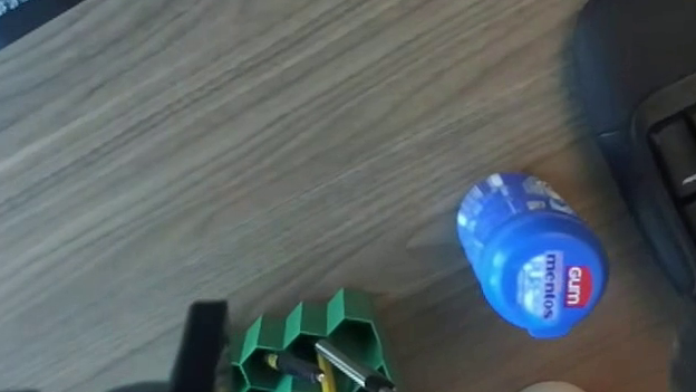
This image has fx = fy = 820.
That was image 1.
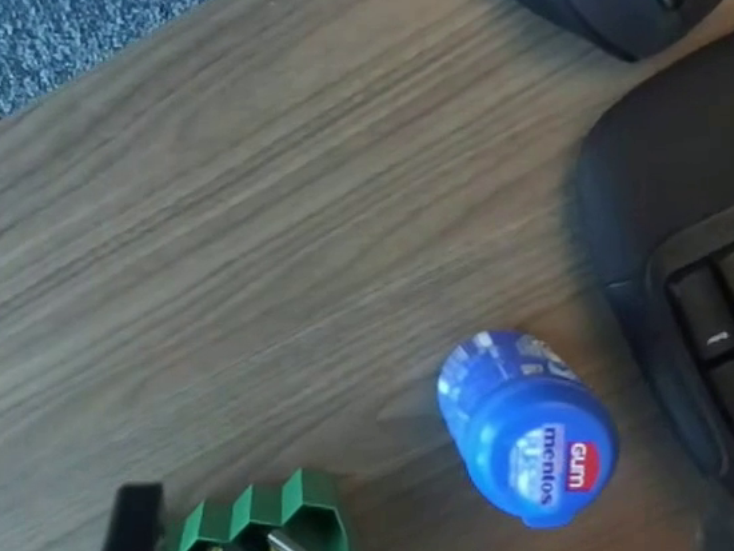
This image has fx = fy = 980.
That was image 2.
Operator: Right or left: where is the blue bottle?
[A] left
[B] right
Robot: B
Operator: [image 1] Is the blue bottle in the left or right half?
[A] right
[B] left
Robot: A
